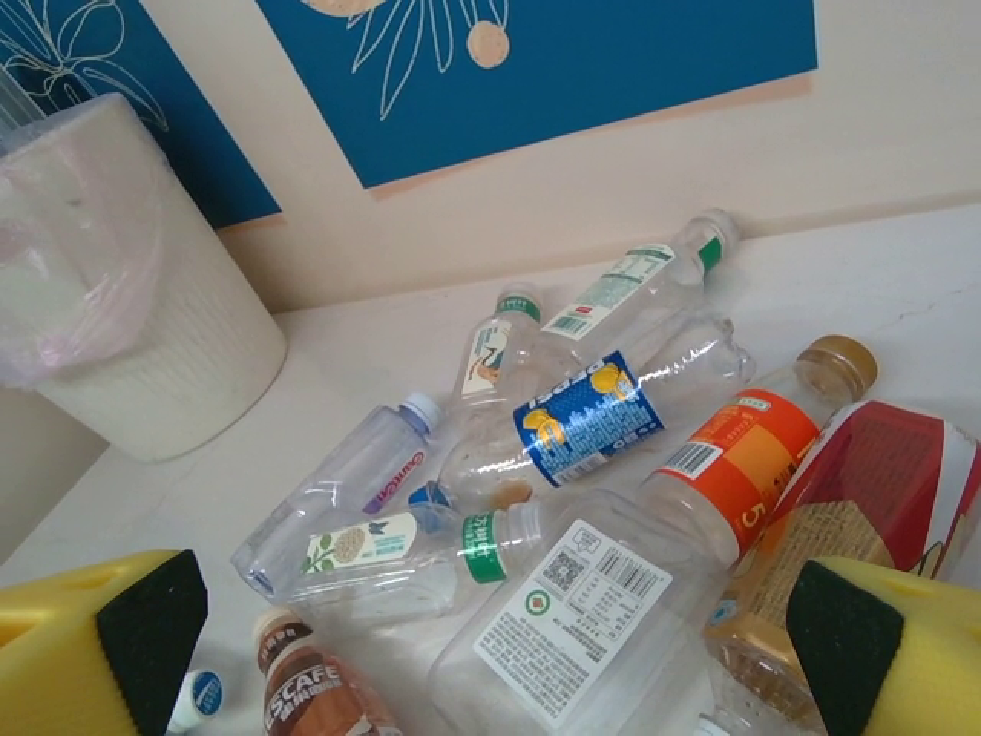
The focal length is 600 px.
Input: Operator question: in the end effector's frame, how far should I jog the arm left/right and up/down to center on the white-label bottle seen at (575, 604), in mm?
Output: Right by 39 millimeters, down by 157 millimeters
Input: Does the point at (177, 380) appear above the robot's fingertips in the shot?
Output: Yes
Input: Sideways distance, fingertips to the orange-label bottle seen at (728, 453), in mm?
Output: Right by 117 millimeters
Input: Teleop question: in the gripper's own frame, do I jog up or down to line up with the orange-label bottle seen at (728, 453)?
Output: Down
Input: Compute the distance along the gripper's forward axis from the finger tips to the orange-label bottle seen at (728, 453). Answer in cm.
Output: ~18.0 centimeters
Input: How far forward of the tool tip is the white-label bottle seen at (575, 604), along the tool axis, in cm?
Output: ~13.6 centimeters
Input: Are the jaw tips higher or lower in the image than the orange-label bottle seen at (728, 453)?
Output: Lower
